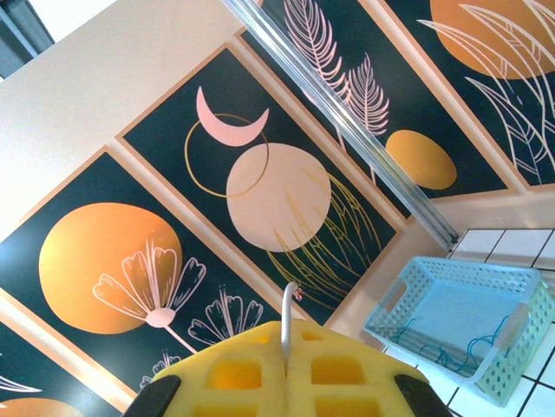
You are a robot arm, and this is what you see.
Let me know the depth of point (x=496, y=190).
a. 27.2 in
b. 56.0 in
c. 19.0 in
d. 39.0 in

a. 27.2 in

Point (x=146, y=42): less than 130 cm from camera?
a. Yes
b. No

a. Yes

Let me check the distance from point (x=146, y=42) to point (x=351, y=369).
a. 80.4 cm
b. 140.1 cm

a. 80.4 cm

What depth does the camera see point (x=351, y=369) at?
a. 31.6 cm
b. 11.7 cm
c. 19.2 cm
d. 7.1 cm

d. 7.1 cm

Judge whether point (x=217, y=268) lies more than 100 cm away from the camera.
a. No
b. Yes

a. No

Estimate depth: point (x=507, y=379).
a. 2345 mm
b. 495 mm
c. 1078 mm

b. 495 mm

